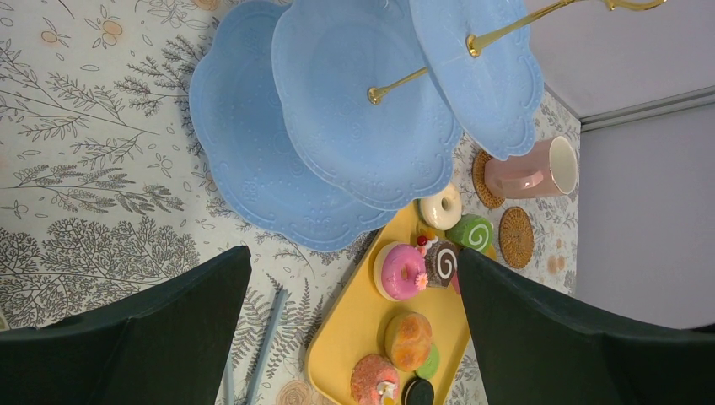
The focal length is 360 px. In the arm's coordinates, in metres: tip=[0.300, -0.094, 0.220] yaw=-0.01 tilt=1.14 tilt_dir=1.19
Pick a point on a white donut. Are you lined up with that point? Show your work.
White donut: at (440, 207)
Spot straight below the gripper: (207, 253)
Offset right in the picture ≈ 0.274 m
Offset up in the picture ≈ 0.062 m
Picture right, in the arm's axes = (cos(yaw), sin(yaw)) = (cos(-0.01), sin(-0.01)) = (1.000, -0.010)
Picture up, in the arm's axes = (-sin(yaw), cos(yaw)) = (0.010, 1.000)
Move = offset right × picture right + offset up × picture up = 0.274 × (1.000, -0.010) + 0.062 × (0.010, 1.000) = (0.275, 0.059) m
Goal = tip + move = (0.300, -0.094) + (0.275, 0.059) = (0.575, -0.035) m
Distance to move = √(0.275² + 0.059²) = 0.281 m
Lined up (within 0.02 m)? 0.281 ≥ 0.02, so no
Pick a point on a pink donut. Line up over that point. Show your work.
Pink donut: at (398, 267)
Spot straight below the gripper: (207, 253)
Offset right in the picture ≈ 0.199 m
Offset up in the picture ≈ -0.014 m
Picture right, in the arm's axes = (cos(yaw), sin(yaw)) = (cos(-0.01), sin(-0.01)) = (1.000, -0.010)
Picture up, in the arm's axes = (-sin(yaw), cos(yaw)) = (0.010, 1.000)
Move = offset right × picture right + offset up × picture up = 0.199 × (1.000, -0.010) + (-0.014) × (0.010, 1.000) = (0.199, -0.016) m
Goal = tip + move = (0.300, -0.094) + (0.199, -0.016) = (0.499, -0.110) m
Distance to move = √(0.199² + (-0.016)²) = 0.200 m
Lined up before the move (within 0.02 m)? 0.200 ≥ 0.02, so no
